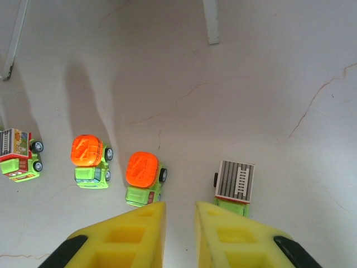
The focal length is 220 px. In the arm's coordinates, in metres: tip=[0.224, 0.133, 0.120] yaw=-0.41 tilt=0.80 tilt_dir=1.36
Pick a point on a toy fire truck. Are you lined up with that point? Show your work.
Toy fire truck: at (16, 153)
Spot straight below the gripper: (204, 208)
Error right in the image ≈ -0.183 m
Error up in the image ≈ 0.050 m
Image right, in the arm's axes = (cos(yaw), sin(yaw)) = (cos(-0.41), sin(-0.41)) = (0.917, -0.399)
Image up, in the arm's axes = (-sin(yaw), cos(yaw)) = (0.399, 0.917)
Move = error right × image right + error up × image up = -0.183 × (0.917, -0.399) + 0.050 × (0.399, 0.917) = (-0.148, 0.119) m
Goal = tip + move = (0.224, 0.133) + (-0.148, 0.119) = (0.076, 0.252) m
Length of the move = √((-0.148)² + 0.119²) = 0.190 m
Lined up (within 0.02 m)? 0.190 ≥ 0.02, so no
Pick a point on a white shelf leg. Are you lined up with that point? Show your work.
White shelf leg: at (211, 22)
Spot straight below the gripper: (204, 208)
Error right in the image ≈ 0.015 m
Error up in the image ≈ 0.171 m
Image right, in the arm's axes = (cos(yaw), sin(yaw)) = (cos(-0.41), sin(-0.41)) = (0.917, -0.399)
Image up, in the arm's axes = (-sin(yaw), cos(yaw)) = (0.399, 0.917)
Move = error right × image right + error up × image up = 0.015 × (0.917, -0.399) + 0.171 × (0.399, 0.917) = (0.082, 0.151) m
Goal = tip + move = (0.224, 0.133) + (0.082, 0.151) = (0.306, 0.284) m
Length of the move = √(0.082² + 0.151²) = 0.172 m
Lined up (within 0.02 m)? 0.172 ≥ 0.02, so no
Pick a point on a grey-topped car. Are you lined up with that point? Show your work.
Grey-topped car: at (235, 181)
Spot straight below the gripper: (204, 208)
Error right in the image ≈ 0.026 m
Error up in the image ≈ 0.020 m
Image right, in the arm's axes = (cos(yaw), sin(yaw)) = (cos(-0.41), sin(-0.41)) = (0.917, -0.399)
Image up, in the arm's axes = (-sin(yaw), cos(yaw)) = (0.399, 0.917)
Move = error right × image right + error up × image up = 0.026 × (0.917, -0.399) + 0.020 × (0.399, 0.917) = (0.032, 0.008) m
Goal = tip + move = (0.224, 0.133) + (0.032, 0.008) = (0.256, 0.141) m
Length of the move = √(0.032² + 0.008²) = 0.033 m
Lined up (within 0.02 m)? 0.033 ≥ 0.02, so no
